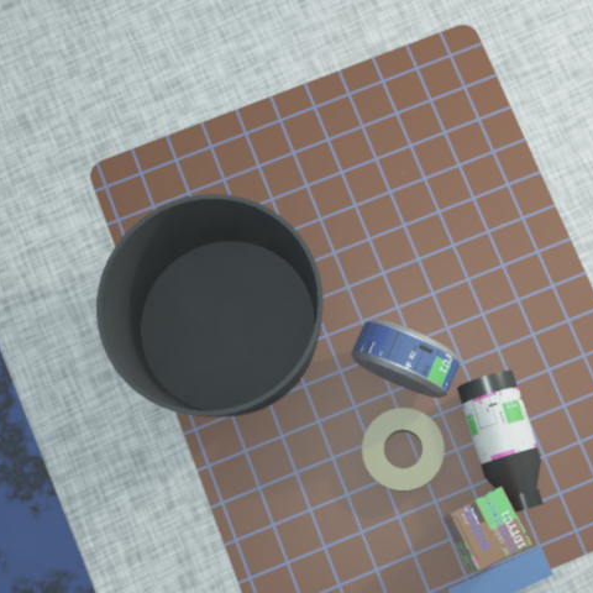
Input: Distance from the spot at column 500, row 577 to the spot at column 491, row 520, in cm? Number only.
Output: 14.5
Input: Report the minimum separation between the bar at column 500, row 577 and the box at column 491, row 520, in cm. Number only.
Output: 0.9
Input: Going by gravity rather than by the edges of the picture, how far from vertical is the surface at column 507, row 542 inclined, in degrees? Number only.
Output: 90
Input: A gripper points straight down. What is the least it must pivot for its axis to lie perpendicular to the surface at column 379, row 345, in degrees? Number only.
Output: 30
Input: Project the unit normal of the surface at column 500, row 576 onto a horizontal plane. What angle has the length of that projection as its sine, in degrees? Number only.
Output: 0
